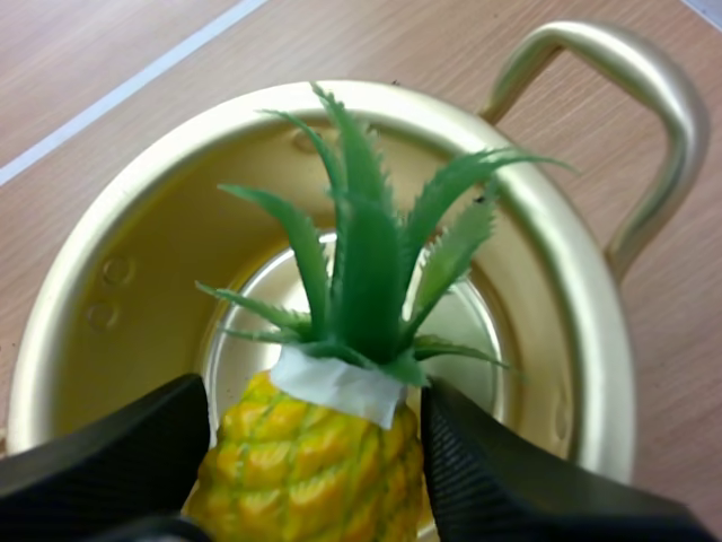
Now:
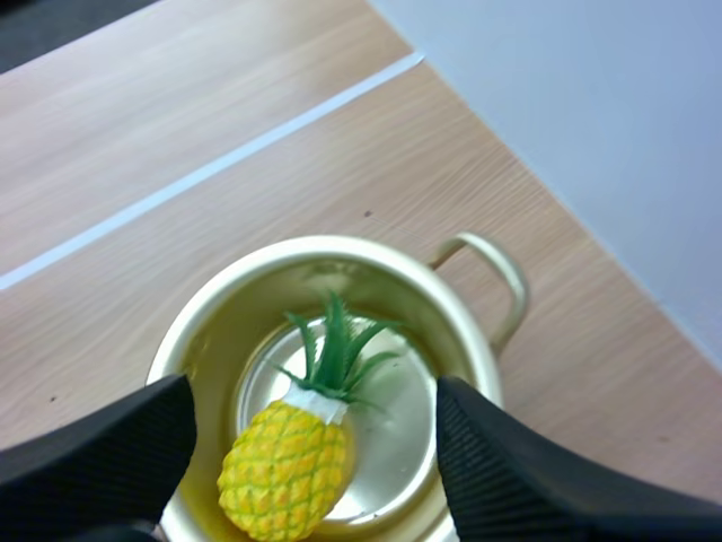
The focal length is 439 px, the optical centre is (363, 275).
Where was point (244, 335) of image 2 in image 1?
[200, 261]
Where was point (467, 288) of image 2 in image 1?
[553, 182]
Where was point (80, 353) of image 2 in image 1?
[27, 296]
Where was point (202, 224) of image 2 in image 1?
[173, 120]
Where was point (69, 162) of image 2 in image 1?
[20, 59]
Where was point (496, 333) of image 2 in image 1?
[604, 251]
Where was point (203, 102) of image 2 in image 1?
out of view
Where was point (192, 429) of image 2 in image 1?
on the gripper
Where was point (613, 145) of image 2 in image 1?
out of view
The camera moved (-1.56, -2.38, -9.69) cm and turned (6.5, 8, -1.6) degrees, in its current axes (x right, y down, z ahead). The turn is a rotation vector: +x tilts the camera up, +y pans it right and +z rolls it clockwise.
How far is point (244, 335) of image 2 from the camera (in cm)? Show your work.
In image 1: (200, 261)
Lens distortion: small
With the camera's turn undone = (200, 261) rotated by (-6.5, -8, 1.6) degrees = (125, 306)
Shift in x = 125 - 244 = -119 px
Pixels from centre = 125 - 363 = -238 px
Depth = (focal length * move right - pixels from centre * move ahead) / shift = (439 * (-1.56) - (-238) * (-9.69)) / (-119) = (-684.84 - 2306.22) / (-119) = -2991.06 / (-119) = 25.1 cm
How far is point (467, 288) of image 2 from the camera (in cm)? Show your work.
In image 1: (553, 182)
Lens distortion: small
With the camera's turn undone = (553, 182) rotated by (-6.5, -8, 1.6) degrees = (483, 240)
Shift in y = 240 - 288 = -48 px
Pixels from centre = 240 - 275 = -35 px
Depth = (focal length * move down - pixels from centre * move ahead) / shift = (439 * (-2.38) - (-35) * (-9.69)) / (-48) = (-1044.82 - 339.15) / (-48) = -1383.97 / (-48) = 28.8 cm
